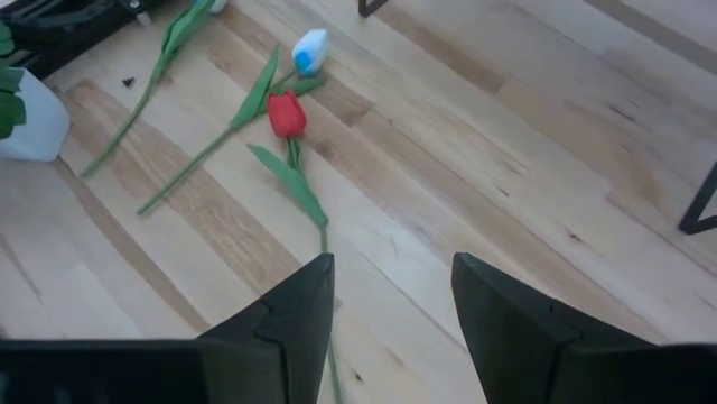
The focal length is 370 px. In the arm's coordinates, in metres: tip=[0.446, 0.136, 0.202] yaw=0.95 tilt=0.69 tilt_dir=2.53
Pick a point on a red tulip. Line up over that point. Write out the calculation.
Red tulip: at (287, 118)
Going straight down, the gripper lands at: (374, 308)
Offset right in the picture ≈ -0.083 m
Offset up in the picture ≈ 0.172 m
Picture right, in the arm's axes = (cos(yaw), sin(yaw)) = (cos(0.95), sin(0.95)) = (0.582, 0.813)
Picture up, in the arm's axes = (-sin(yaw), cos(yaw)) = (-0.813, 0.582)
Move = offset right × picture right + offset up × picture up = -0.083 × (0.582, 0.813) + 0.172 × (-0.813, 0.582) = (-0.188, 0.033) m
New position = tip + move = (0.446, 0.136) + (-0.188, 0.033) = (0.258, 0.169) m
Length of the move = √((-0.188)² + 0.033²) = 0.191 m
Lined up to begin with (within 0.02 m)? 0.191 ≥ 0.02, so no
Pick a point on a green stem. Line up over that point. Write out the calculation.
Green stem: at (113, 144)
Going straight down, the gripper lands at: (374, 308)
Offset right in the picture ≈ -0.267 m
Offset up in the picture ≈ 0.160 m
Picture right, in the arm's axes = (cos(yaw), sin(yaw)) = (cos(0.95), sin(0.95)) = (0.582, 0.813)
Picture up, in the arm's axes = (-sin(yaw), cos(yaw)) = (-0.813, 0.582)
Move = offset right × picture right + offset up × picture up = -0.267 × (0.582, 0.813) + 0.160 × (-0.813, 0.582) = (-0.285, -0.124) m
New position = tip + move = (0.446, 0.136) + (-0.285, -0.124) = (0.161, 0.012) m
Length of the move = √((-0.285)² + (-0.124)²) = 0.311 m
Lined up to begin with (within 0.02 m)? 0.311 ≥ 0.02, so no
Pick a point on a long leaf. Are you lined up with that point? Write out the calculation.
Long leaf: at (289, 177)
Going straight down, the gripper lands at: (374, 308)
Offset right in the picture ≈ -0.079 m
Offset up in the picture ≈ 0.116 m
Picture right, in the arm's axes = (cos(yaw), sin(yaw)) = (cos(0.95), sin(0.95)) = (0.582, 0.813)
Picture up, in the arm's axes = (-sin(yaw), cos(yaw)) = (-0.813, 0.582)
Move = offset right × picture right + offset up × picture up = -0.079 × (0.582, 0.813) + 0.116 × (-0.813, 0.582) = (-0.140, 0.003) m
New position = tip + move = (0.446, 0.136) + (-0.140, 0.003) = (0.306, 0.139) m
Length of the move = √((-0.140)² + 0.003²) = 0.140 m
Lined up (within 0.02 m)? 0.140 ≥ 0.02, so no
